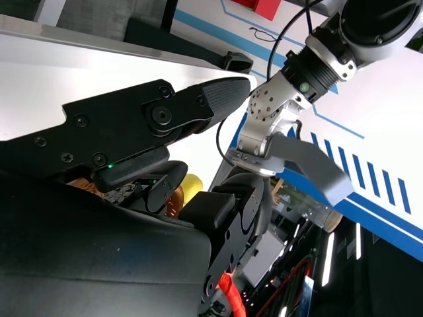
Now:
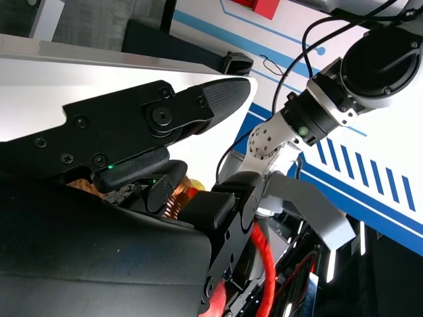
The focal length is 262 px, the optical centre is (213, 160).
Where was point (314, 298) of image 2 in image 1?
[309, 301]
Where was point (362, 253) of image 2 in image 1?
[358, 258]
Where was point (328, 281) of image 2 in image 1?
[323, 285]
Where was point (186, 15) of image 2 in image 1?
[187, 15]
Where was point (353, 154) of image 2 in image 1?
[350, 156]
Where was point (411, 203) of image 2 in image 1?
[407, 206]
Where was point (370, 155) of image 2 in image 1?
[367, 157]
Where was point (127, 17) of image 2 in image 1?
[128, 15]
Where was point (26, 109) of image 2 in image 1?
[27, 90]
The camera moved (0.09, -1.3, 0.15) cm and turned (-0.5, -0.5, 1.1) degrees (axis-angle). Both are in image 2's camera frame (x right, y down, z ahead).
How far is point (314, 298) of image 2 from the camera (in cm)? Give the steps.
Same point in image 1: (309, 301)
Lens distortion: small
Without the rotation = (309, 301) rotated by (0.5, 0.5, -1.1) degrees = (314, 297)
Disparity in y = 297 - 298 = -1 px, too small to triangulate
Estimated depth: about 438.2 cm
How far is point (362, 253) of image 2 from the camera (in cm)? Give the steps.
Same point in image 1: (358, 258)
Lens distortion: small
Without the rotation = (358, 258) rotated by (0.5, 0.5, -1.1) degrees = (362, 253)
Disparity in x = 362 - 362 = 0 px, too small to triangulate
Estimated depth: about 403.1 cm
